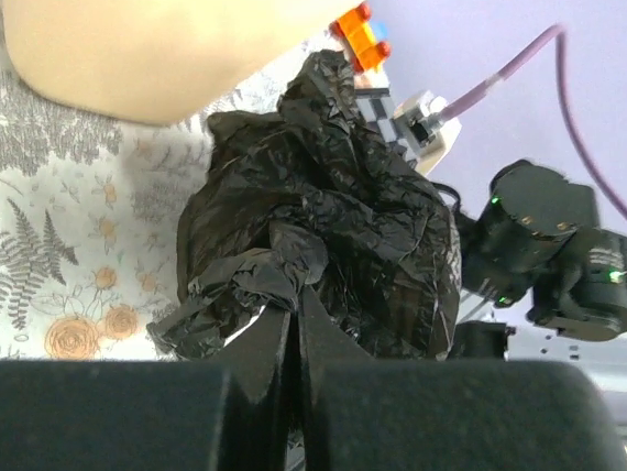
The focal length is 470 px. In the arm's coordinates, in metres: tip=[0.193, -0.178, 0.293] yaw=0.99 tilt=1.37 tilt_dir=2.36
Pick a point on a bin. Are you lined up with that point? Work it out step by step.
Bin: pixel (165, 34)
Where the gripper would land if it went straight down: (26, 366)
Offset right in the image ~ 0.001 m
Offset up in the image ~ 0.208 m
Image right, in the arm's axes = (cos(yaw), sin(yaw)) = (cos(0.99), sin(0.99)) = (0.549, 0.836)
Image up, in the arm's axes = (-sin(yaw), cos(yaw)) = (-0.836, 0.549)
Move = offset right * image right + offset up * image up = 0.001 * (0.549, 0.836) + 0.208 * (-0.836, 0.549) = (-0.173, 0.115) m
Target = tip + move = (0.193, -0.178) + (-0.173, 0.115) = (0.020, -0.063) m
Distance to move = sqrt((-0.173)**2 + 0.115**2) = 0.208 m
Lined up (within 0.02 m)? 0.208 >= 0.02, so no
